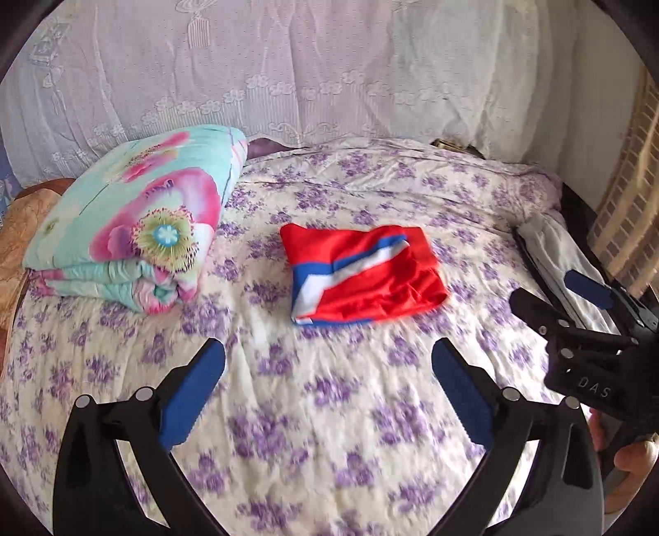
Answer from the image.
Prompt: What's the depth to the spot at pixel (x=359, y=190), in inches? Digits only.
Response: 20.5

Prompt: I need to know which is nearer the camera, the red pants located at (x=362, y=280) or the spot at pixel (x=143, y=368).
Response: spot at pixel (x=143, y=368)

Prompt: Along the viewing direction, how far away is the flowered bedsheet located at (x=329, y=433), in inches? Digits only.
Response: 9.0

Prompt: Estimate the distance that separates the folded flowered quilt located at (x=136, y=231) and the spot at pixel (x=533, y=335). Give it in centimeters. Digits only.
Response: 62.7

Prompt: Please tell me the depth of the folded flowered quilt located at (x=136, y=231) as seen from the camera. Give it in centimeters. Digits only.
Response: 23.9

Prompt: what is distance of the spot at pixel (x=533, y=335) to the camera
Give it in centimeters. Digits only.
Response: 33.1

